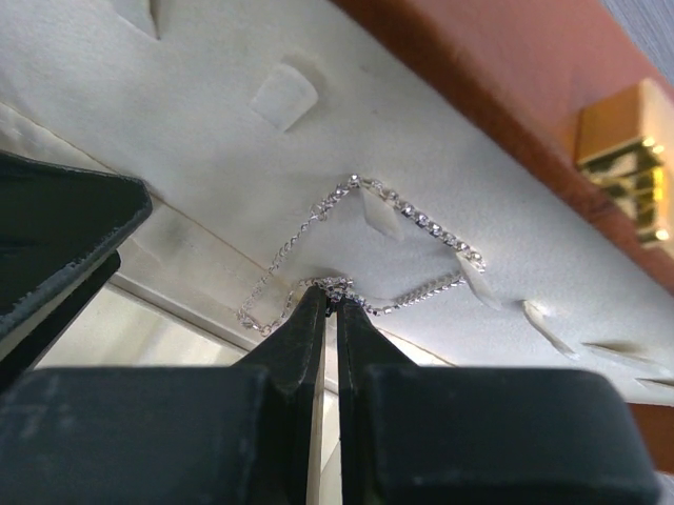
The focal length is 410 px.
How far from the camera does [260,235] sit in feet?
0.42

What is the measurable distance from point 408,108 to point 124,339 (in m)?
0.21

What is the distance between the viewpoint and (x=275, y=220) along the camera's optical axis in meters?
0.12

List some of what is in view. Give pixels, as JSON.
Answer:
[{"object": "silver chain necklace", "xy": [421, 221]}]

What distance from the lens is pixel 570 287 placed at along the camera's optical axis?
0.09 m

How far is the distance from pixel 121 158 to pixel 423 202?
8.6cm

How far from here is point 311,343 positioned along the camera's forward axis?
0.10 meters

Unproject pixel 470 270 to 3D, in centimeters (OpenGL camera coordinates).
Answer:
(3.2, -0.5, -10.0)

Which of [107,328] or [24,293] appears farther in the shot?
[107,328]

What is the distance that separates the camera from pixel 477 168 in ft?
0.24

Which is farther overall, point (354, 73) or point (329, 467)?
point (329, 467)

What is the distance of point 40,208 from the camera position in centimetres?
9.8

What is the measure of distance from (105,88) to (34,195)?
0.03m

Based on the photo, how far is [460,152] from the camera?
0.234 feet

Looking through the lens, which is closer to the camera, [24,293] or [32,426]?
[32,426]

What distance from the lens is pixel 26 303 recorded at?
82mm

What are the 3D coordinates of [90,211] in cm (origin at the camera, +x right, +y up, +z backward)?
(-6.5, 1.0, -10.6)

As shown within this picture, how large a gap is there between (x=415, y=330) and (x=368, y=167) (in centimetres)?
8.9
